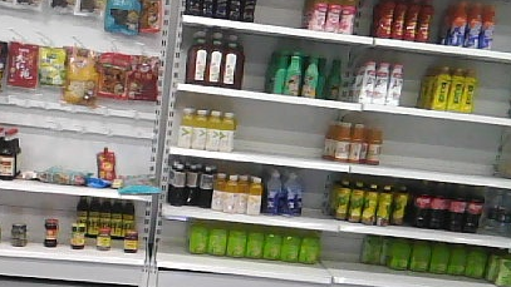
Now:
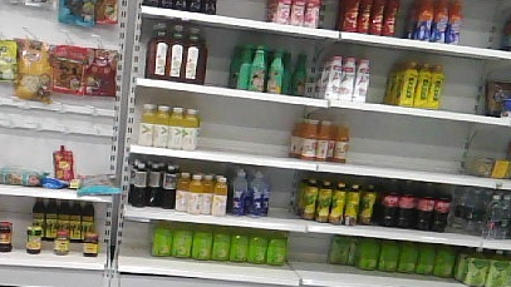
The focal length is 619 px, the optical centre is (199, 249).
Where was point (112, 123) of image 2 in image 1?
[152, 126]
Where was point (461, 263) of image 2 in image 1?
[492, 264]
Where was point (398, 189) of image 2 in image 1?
[430, 191]
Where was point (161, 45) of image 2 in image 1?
[201, 52]
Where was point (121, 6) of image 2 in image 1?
[163, 15]
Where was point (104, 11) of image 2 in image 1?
[148, 20]
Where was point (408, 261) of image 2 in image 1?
[439, 261]
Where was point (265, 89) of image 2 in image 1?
[300, 93]
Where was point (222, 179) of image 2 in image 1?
[257, 180]
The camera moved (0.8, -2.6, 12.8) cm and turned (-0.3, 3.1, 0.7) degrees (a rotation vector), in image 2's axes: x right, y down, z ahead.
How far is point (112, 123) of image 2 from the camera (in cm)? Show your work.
In image 1: (152, 126)
Lens distortion: small
Corrected for the turn = (152, 126) rotated by (0.3, -3.1, -0.7) degrees = (117, 123)
Parallax in x = 117 − 112 = 5 px, too small to triangulate
Estimated depth ≈ 286.7 cm
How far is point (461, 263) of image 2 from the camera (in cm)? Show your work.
In image 1: (492, 264)
Lens distortion: small
Corrected for the turn = (492, 264) rotated by (0.3, -3.1, -0.7) degrees = (452, 257)
Parallax in x = 452 − 461 = -9 px, too small to triangulate
Estimated depth ≈ 309.3 cm
